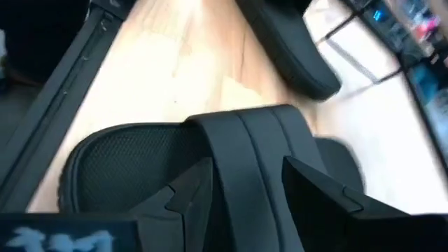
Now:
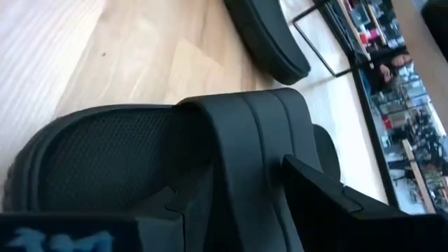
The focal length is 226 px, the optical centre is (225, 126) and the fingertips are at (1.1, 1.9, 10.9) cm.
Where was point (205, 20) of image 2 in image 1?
[243, 59]
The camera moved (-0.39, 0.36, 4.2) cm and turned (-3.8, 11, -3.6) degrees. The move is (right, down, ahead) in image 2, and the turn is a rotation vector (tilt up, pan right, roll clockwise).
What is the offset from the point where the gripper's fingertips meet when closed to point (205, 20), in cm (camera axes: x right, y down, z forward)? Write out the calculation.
In image 1: (243, 59)
Lens distortion: small
Corrected for the turn = (243, 59) rotated by (3.8, -11, 3.6) degrees = (204, 42)
Shift in y = 42 - 20 = 22 px
Pixels from centre = 42 - 126 = -84 px
Depth = (focal length * move down - pixels from centre * move ahead) / shift = (226 * 0.36 - (-84) * 4.2) / 22 = (81.36 - (-352.8)) / 22 = 434.16 / 22 = 19.7 cm
Right of the camera = (x - centre x) * depth / focal length = (205 - 225) * 19.7 / 226 = -1.7 cm
Down from the camera = (y - centre y) * depth / focal length = (20 - 126) * 19.7 / 226 = -9.2 cm
From the fingertips = (right, down, depth) - fingertips = (-1.7, -9.2, 19.7) - (1.1, 1.9, 10.9) = (-2.8, -11.1, 8.8) cm
Between the fingers? no
